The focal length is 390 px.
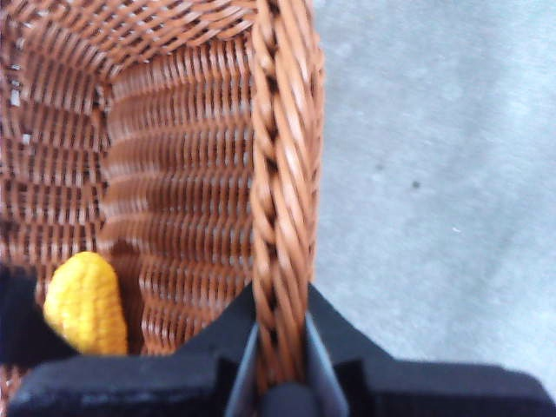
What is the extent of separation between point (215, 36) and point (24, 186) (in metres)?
0.137

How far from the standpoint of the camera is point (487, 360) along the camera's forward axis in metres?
0.220

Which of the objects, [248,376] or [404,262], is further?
[404,262]

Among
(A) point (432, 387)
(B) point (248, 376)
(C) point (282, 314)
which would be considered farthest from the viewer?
(C) point (282, 314)

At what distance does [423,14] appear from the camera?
24.2 centimetres

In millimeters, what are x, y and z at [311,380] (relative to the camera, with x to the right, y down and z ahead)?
(6, 38, 86)

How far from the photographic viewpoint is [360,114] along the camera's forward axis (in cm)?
25.1

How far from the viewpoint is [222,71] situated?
199mm

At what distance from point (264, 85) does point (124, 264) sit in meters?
0.166

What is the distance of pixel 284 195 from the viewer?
3.83 inches

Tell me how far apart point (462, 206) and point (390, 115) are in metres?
0.070

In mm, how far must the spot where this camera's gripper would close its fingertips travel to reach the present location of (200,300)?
74

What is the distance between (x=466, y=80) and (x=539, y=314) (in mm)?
137

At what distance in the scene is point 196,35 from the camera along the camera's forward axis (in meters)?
0.203

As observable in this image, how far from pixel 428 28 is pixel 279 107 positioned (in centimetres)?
18.7

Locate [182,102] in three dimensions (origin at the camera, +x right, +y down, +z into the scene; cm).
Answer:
(-5.5, -5.7, 21.3)

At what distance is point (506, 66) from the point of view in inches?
8.85

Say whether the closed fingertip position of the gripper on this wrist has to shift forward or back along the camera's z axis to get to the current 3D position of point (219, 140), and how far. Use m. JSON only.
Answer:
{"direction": "forward", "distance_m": 0.062}

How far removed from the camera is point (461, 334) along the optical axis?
225 millimetres

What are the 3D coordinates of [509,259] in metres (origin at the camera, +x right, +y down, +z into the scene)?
(0.125, 0.029, 0.219)

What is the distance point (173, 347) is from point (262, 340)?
121 millimetres

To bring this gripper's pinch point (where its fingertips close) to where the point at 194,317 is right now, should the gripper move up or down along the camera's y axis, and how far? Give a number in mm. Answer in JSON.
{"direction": "down", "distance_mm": 28}

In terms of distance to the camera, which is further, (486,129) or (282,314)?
(486,129)

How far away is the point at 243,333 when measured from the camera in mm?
89

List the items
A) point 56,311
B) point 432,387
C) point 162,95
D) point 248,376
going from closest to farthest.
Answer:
1. point 432,387
2. point 248,376
3. point 56,311
4. point 162,95

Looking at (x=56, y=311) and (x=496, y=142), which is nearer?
(x=56, y=311)

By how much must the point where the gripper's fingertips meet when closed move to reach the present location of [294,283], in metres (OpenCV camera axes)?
(0.003, -0.007, -0.037)
